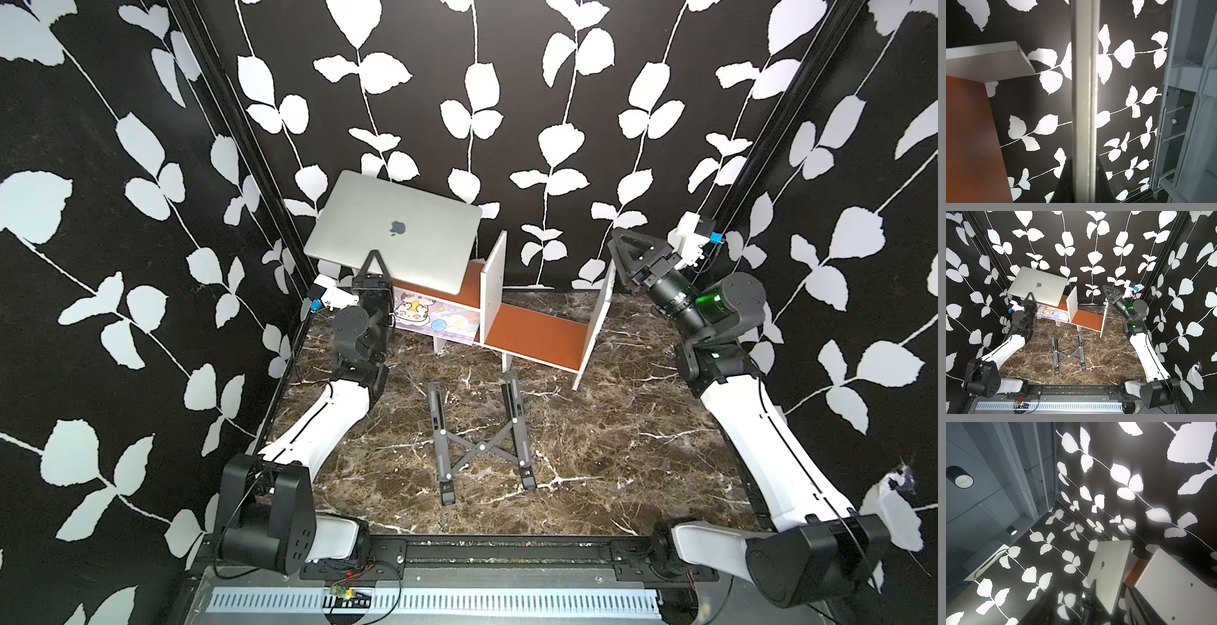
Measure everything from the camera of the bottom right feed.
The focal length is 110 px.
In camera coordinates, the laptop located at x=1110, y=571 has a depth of 41.1 cm.
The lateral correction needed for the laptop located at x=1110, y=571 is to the right.
